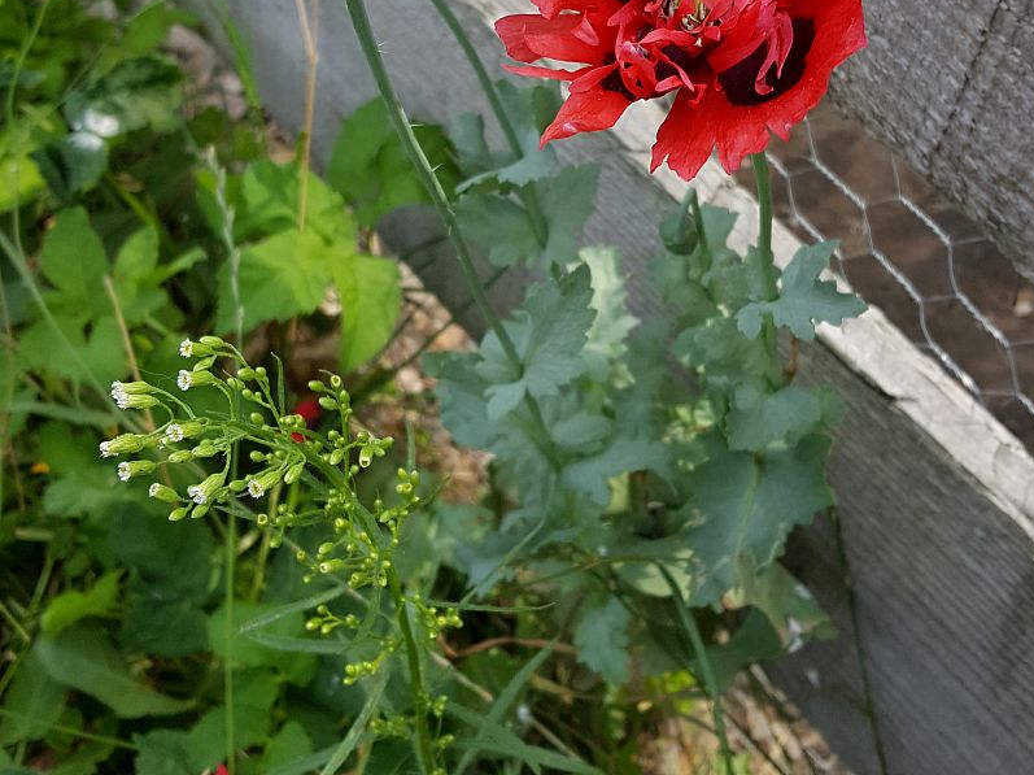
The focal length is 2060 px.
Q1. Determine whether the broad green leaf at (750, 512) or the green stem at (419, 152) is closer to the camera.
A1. The green stem is closer.

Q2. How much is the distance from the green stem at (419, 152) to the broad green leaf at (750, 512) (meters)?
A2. Close to 0.224 meters.

